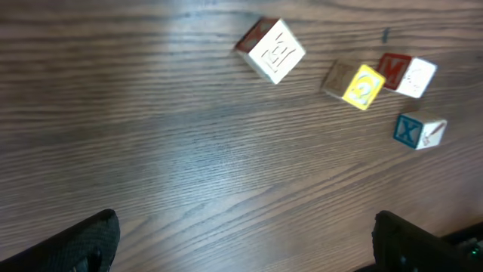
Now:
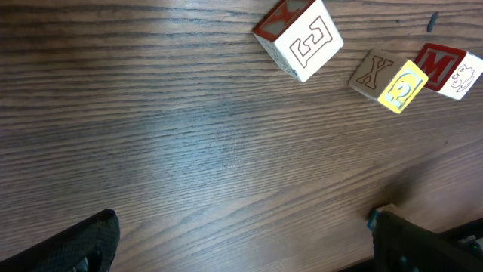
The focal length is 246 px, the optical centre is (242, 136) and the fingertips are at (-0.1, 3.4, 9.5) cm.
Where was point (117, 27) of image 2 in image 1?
[131, 49]
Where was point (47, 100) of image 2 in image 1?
[76, 106]
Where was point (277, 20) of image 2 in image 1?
[252, 38]
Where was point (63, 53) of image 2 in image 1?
[91, 69]
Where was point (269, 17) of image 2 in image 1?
[247, 36]
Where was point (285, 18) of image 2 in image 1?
[257, 36]
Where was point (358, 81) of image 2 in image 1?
[328, 86]
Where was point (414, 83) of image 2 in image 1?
[373, 83]
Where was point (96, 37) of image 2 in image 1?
[115, 57]
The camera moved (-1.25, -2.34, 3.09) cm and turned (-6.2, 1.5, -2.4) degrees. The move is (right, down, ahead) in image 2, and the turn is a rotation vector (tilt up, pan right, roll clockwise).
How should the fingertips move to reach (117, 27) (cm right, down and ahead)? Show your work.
In image 1: (131, 49)
Lens distortion: small
Corrected for the turn = (131, 49) rotated by (6.2, -1.5, 2.4) degrees = (122, 11)
Parallax in y = 11 - 27 = -16 px
Pixels from centre = 11 - 136 = -125 px
Depth = (focal length × move down - pixels from centre × move ahead) / parallax = (246 × (-2.34) - (-125) × 3.09) / (-16) = (-575.64 - (-386.25)) / (-16) = -189.39 / (-16) = 11.8 cm
Right of the camera = (x - centre x) × depth / focal length = (117 - 242) × 11.8 / 246 = -6.0 cm
Down from the camera = (y - centre y) × depth / focal length = (27 - 136) × 11.8 / 246 = -5.2 cm
From the fingertips = (right, down, depth) - fingertips = (-6.0, -5.2, 11.8) - (-0.1, 3.4, 9.5) = (-5.9, -8.6, 2.3) cm
Is that point where the fingertips would close? no
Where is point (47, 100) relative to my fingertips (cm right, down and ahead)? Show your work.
In image 1: (76, 106)
Lens distortion: small
Corrected for the turn = (76, 106) rotated by (6.2, -1.5, 2.4) degrees = (65, 70)
Parallax in y = 70 - 100 = -30 px
Pixels from centre = 70 - 136 = -66 px
Depth = (focal length × move down - pixels from centre × move ahead) / parallax = (246 × (-2.34) - (-66) × 3.09) / (-30) = (-575.64 - (-203.94)) / (-30) = -371.7 / (-30) = 12.4 cm
Right of the camera ≈ -10.0 cm
Down from the camera ≈ -1.9 cm
From the fingertips = (right, down, depth) - fingertips = (-10.0, -1.9, 12.4) - (-0.1, 3.4, 9.5) = (-9.9, -5.3, 2.9) cm
Is that point where the fingertips would close? no
